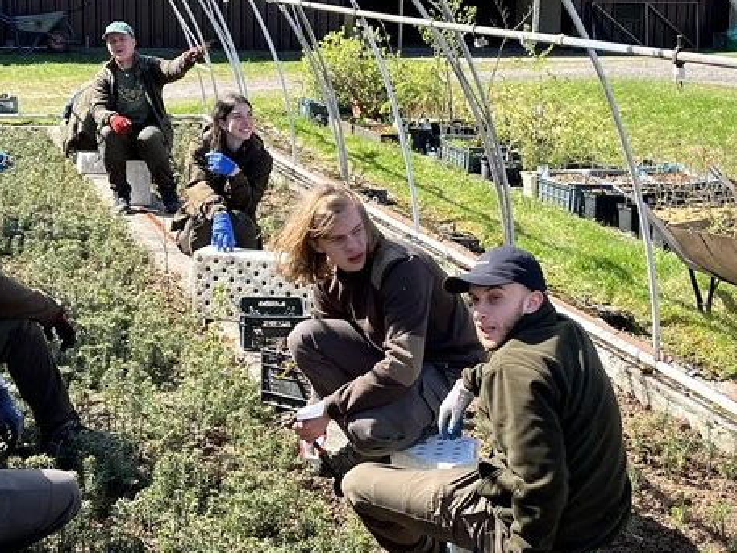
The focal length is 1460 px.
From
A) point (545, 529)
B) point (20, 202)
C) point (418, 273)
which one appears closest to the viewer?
point (545, 529)

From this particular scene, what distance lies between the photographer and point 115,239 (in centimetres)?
975

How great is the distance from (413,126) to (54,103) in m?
5.42

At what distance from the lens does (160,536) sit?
5.25m

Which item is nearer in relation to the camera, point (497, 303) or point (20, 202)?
point (497, 303)

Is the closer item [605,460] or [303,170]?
[605,460]

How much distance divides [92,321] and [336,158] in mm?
5976

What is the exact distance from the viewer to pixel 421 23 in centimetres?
687

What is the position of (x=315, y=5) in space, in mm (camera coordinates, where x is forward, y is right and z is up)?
(8939, -319, 1637)

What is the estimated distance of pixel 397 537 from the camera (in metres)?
4.80

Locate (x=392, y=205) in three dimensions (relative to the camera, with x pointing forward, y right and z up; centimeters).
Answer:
(1125, 19, 54)

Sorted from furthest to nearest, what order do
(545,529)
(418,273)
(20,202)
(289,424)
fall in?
1. (20,202)
2. (289,424)
3. (418,273)
4. (545,529)

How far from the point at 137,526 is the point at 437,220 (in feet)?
18.2

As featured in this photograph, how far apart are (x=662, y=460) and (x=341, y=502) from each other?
1434 mm

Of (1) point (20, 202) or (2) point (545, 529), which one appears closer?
(2) point (545, 529)

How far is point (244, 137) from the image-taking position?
9.02m

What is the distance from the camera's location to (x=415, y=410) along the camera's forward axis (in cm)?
530

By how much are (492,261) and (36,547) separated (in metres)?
2.14

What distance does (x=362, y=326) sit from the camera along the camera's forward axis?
5598 mm

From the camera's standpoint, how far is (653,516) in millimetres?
5540

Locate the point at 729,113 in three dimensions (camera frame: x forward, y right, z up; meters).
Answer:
(16.44, 4.07, 1.83)

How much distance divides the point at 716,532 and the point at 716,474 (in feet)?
2.03

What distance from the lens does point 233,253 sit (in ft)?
25.2
